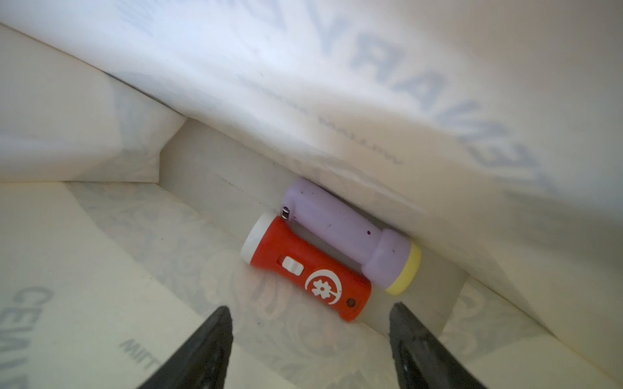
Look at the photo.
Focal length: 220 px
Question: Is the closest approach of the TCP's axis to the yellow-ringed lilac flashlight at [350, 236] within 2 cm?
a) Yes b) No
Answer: b

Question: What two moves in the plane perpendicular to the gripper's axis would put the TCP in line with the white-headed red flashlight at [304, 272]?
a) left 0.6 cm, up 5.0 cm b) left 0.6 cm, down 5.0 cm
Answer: b

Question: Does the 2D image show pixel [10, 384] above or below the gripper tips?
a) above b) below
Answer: b

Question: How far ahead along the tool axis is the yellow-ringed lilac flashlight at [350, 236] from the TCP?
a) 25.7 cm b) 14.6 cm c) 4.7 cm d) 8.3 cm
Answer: d

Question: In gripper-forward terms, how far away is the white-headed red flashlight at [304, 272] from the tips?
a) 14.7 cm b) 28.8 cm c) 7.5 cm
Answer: c

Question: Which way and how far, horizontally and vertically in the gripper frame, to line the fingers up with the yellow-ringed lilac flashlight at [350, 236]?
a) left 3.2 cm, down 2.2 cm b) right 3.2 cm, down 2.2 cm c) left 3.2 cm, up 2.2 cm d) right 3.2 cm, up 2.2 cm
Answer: b

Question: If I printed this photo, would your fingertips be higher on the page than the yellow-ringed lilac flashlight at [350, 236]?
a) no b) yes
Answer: a

